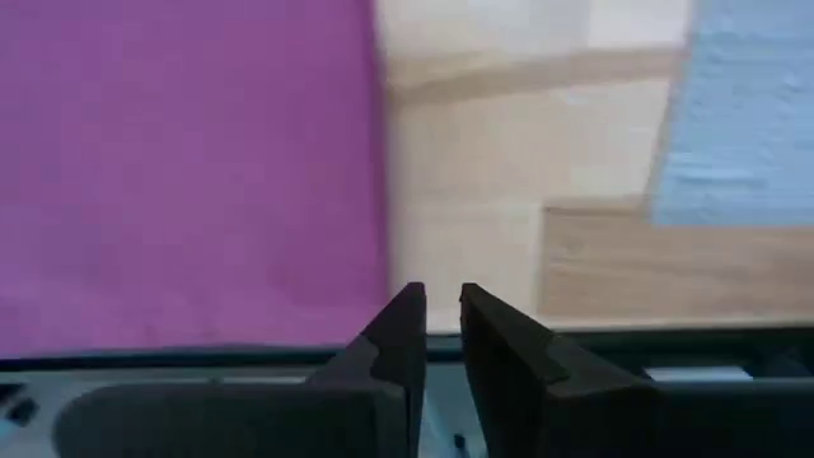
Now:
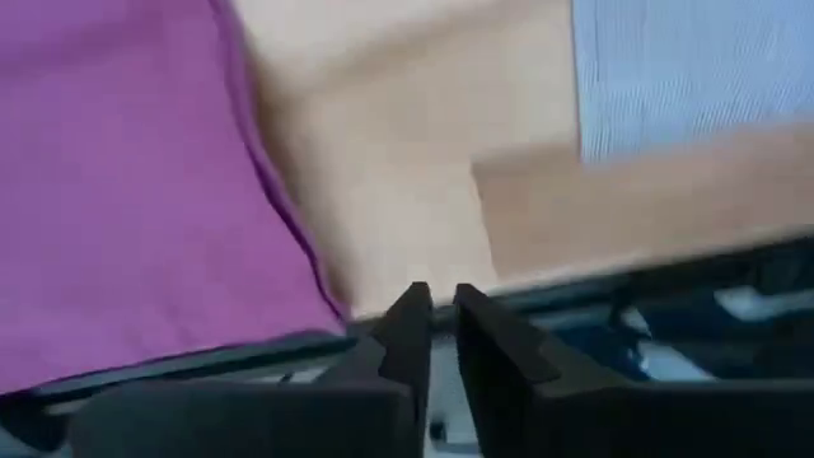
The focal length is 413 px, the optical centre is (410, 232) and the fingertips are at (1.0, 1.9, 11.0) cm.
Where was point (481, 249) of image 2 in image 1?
[531, 287]
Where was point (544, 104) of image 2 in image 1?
[628, 163]
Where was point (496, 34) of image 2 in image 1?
[606, 88]
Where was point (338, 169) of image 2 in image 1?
[411, 181]
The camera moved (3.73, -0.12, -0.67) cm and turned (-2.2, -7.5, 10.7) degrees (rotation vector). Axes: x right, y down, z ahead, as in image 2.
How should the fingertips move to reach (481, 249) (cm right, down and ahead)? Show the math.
Match in image 1: (531, 287)
Lens distortion: small
Corrected for the turn = (531, 287) rotated by (2.2, 7.5, -10.7) degrees = (599, 244)
Shift in x = 599 - 481 = 118 px
Pixels from centre = 599 - 410 = 189 px
Depth = (focal length * move right - pixels from centre * move ahead) / shift = (413 * 3.73 - 189 * (-0.67)) / 118 = (1540.49 - (-126.63)) / 118 = 1667.12 / 118 = 14.1 cm
Right of the camera = (x - centre x) * depth / focal length = (481 - 410) * 14.1 / 413 = 2.4 cm
Down from the camera = (y - centre y) * depth / focal length = (249 - 232) * 14.1 / 413 = 0.6 cm
Offset = (right, down, depth) - fingertips = (2.4, 0.6, 14.1) - (1.0, 1.9, 11.0) = (1.4, -1.3, 3.1) cm
Between the fingers? no
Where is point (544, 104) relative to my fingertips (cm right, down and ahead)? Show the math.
Match in image 1: (628, 163)
Lens distortion: small
Corrected for the turn = (628, 163) rotated by (2.2, 7.5, -10.7) degrees = (685, 92)
Shift in x = 685 - 544 = 141 px
Pixels from centre = 685 - 410 = 275 px
Depth = (focal length * move right - pixels from centre * move ahead) / shift = (413 * 3.73 - 275 * (-0.67)) / 141 = (1540.49 - (-184.25)) / 141 = 1724.74 / 141 = 12.2 cm
Right of the camera = (x - centre x) * depth / focal length = (544 - 410) * 12.2 / 413 = 4.0 cm
Down from the camera = (y - centre y) * depth / focal length = (104 - 232) * 12.2 / 413 = -3.8 cm
Offset = (right, down, depth) - fingertips = (4.0, -3.8, 12.2) - (1.0, 1.9, 11.0) = (3.0, -5.7, 1.2) cm
Between the fingers? no
